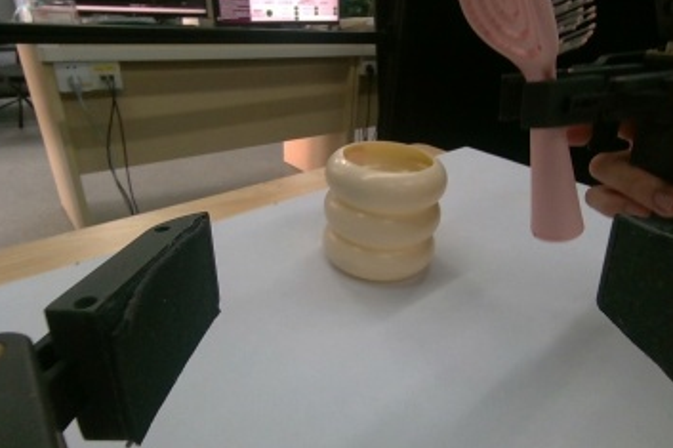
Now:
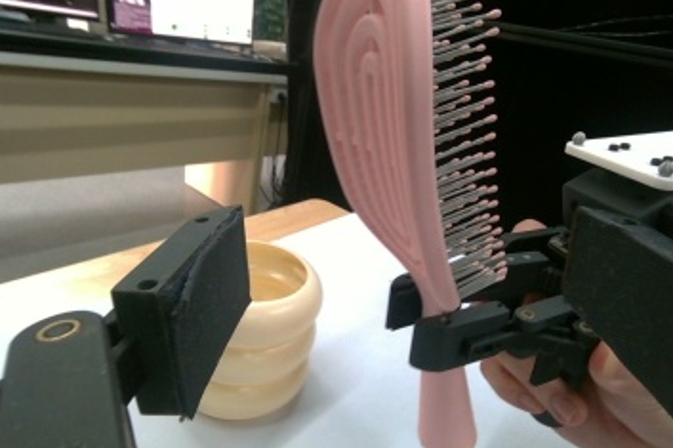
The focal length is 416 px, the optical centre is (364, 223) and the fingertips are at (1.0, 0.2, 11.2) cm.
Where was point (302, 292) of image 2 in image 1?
[428, 171]
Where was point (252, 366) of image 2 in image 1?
[388, 231]
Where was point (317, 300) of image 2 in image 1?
[442, 180]
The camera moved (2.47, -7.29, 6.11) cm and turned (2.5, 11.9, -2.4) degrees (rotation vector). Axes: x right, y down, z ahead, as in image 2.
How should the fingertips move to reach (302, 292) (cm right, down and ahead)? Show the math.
In image 1: (428, 171)
Lens distortion: small
With the camera's turn undone = (428, 171) rotated by (-2.5, -11.9, 2.4) degrees = (343, 191)
Parallax in y = 191 - 292 = -101 px
Pixels from centre = 191 - 223 = -32 px
Depth = (focal length * move down - pixels from centre * move ahead) / parallax = (416 * (-7.29) - (-32) * 6.11) / (-101) = (-3032.64 - (-195.52)) / (-101) = -2837.12 / (-101) = 28.1 cm
Right of the camera = (x - centre x) * depth / focal length = (302 - 364) * 28.1 / 416 = -4.2 cm
Down from the camera = (y - centre y) * depth / focal length = (292 - 223) * 28.1 / 416 = 4.7 cm
From the fingertips = (right, down, depth) - fingertips = (-4.2, 4.7, 28.1) - (1.0, 0.2, 11.2) = (-5.2, 4.5, 16.9) cm
Between the fingers? no
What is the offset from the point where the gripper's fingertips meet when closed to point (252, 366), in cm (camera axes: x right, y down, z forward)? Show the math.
In image 1: (388, 231)
Lens distortion: small
With the camera's turn undone = (388, 231) rotated by (-2.5, -11.9, 2.4) degrees = (300, 249)
Parallax in y = 249 - 366 = -117 px
Pixels from centre = 249 - 223 = 26 px
Depth = (focal length * move down - pixels from centre * move ahead) / parallax = (416 * (-7.29) - 26 * 6.11) / (-117) = (-3032.64 - 158.86) / (-117) = -3191.5 / (-117) = 27.3 cm
Right of the camera = (x - centre x) * depth / focal length = (252 - 364) * 27.3 / 416 = -7.3 cm
Down from the camera = (y - centre y) * depth / focal length = (366 - 223) * 27.3 / 416 = 9.4 cm
From the fingertips = (right, down, depth) - fingertips = (-7.3, 9.4, 27.3) - (1.0, 0.2, 11.2) = (-8.3, 9.2, 16.1) cm
Between the fingers? no
